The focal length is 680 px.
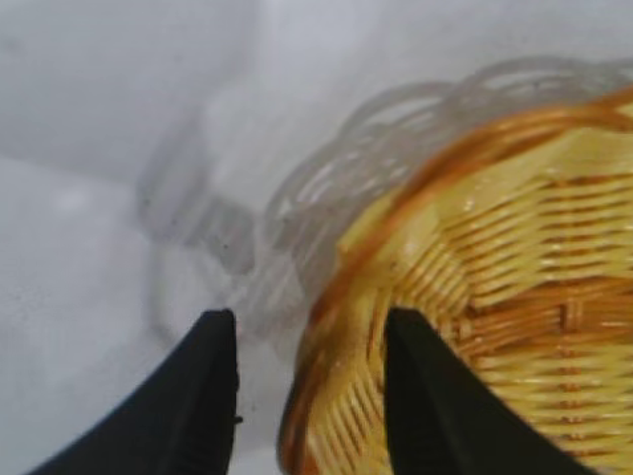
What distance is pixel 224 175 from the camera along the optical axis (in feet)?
0.490

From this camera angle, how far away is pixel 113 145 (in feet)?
0.469

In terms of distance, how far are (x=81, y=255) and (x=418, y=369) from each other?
0.085 m

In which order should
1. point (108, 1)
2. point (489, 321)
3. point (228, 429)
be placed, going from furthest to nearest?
point (489, 321)
point (108, 1)
point (228, 429)

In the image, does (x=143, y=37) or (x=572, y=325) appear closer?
(x=143, y=37)

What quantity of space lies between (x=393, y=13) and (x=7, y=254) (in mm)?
97

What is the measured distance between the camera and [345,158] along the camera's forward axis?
15.3 centimetres

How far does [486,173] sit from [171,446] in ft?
0.282

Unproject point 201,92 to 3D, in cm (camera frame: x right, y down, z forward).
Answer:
(-2.4, -3.1, 14.3)

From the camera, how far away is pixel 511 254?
0.150 m

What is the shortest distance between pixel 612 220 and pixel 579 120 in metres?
0.028

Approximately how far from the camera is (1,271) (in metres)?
0.147

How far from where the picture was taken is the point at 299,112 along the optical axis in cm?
14.8

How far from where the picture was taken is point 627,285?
0.521ft

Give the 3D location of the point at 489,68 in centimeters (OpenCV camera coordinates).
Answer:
(3.8, -3.7, 15.1)

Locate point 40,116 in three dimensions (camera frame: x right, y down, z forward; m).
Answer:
(-0.056, -0.025, 0.138)

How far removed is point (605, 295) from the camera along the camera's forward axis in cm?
15.8

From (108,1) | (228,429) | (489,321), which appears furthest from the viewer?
(489,321)

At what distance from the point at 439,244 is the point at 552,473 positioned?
0.074 meters

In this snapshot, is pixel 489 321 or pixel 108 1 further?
pixel 489 321

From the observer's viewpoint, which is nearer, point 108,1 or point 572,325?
point 108,1

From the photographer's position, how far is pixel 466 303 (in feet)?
0.501
